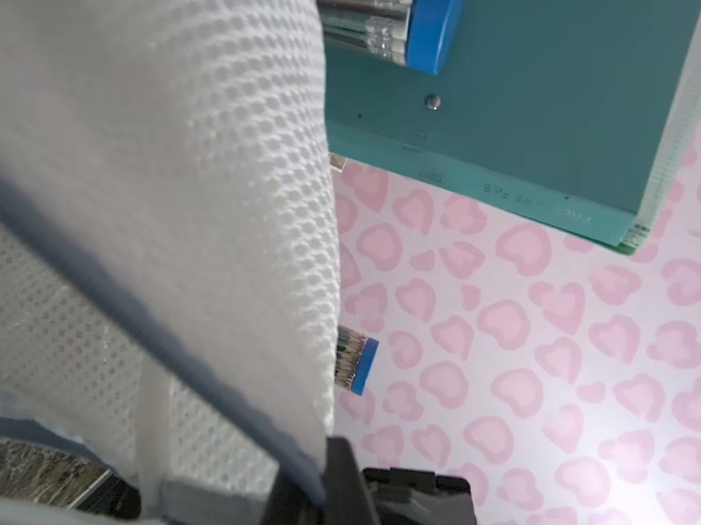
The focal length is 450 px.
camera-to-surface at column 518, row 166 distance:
23.9 cm
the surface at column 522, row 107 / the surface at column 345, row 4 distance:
10.8 cm
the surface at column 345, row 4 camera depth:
18.8 cm
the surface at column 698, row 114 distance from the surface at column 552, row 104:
6.9 cm
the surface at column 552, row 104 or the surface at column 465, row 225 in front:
The surface at column 552, row 104
